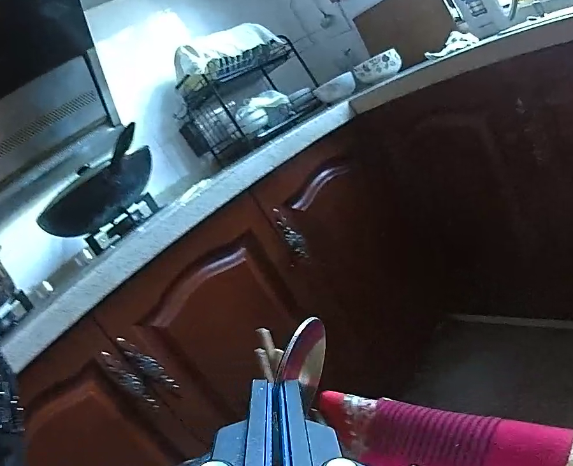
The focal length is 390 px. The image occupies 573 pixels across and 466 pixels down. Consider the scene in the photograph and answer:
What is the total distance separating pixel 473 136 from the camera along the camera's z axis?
796 mm

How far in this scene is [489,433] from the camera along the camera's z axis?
24.8 centimetres

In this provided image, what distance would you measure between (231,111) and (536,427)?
1.185 meters

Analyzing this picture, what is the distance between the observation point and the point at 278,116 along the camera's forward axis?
4.150ft

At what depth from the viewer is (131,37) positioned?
122.5 centimetres

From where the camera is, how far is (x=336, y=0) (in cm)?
135.1

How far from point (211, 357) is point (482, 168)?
72.0 centimetres

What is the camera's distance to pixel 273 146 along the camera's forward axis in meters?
0.822

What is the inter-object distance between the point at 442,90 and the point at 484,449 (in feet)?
2.458

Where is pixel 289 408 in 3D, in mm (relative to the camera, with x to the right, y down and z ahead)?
(1, 47, 99)

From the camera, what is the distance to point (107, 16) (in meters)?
1.179

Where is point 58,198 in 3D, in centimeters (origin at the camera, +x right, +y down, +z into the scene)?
(-47.9, -8.8, 73.6)

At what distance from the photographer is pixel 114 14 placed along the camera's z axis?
47.07 inches

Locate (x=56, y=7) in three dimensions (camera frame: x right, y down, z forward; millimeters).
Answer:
(-610, -658, 824)

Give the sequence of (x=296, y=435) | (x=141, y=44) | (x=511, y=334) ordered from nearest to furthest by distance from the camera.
(x=296, y=435)
(x=511, y=334)
(x=141, y=44)

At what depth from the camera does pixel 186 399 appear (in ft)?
2.204

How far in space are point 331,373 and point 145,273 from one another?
49.7cm

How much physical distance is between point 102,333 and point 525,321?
1043 mm

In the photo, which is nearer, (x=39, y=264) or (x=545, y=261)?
(x=545, y=261)

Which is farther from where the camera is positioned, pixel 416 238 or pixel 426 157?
pixel 416 238

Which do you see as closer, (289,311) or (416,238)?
(289,311)

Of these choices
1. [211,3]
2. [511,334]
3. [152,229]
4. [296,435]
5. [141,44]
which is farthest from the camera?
[211,3]

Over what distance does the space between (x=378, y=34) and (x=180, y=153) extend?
852 millimetres
